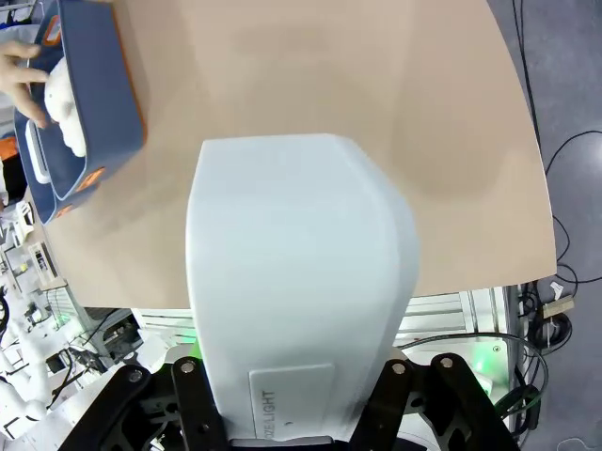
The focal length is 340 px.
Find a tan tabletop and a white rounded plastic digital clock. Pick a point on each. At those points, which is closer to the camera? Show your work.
Tan tabletop: pixel (376, 113), depth ≈ 25.5 cm
White rounded plastic digital clock: pixel (296, 272), depth ≈ 6.2 cm
Comparison: 6.2 < 25.5
Closer: white rounded plastic digital clock
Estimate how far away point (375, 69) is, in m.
0.241
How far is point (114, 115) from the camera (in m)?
0.367
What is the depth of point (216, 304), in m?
0.063
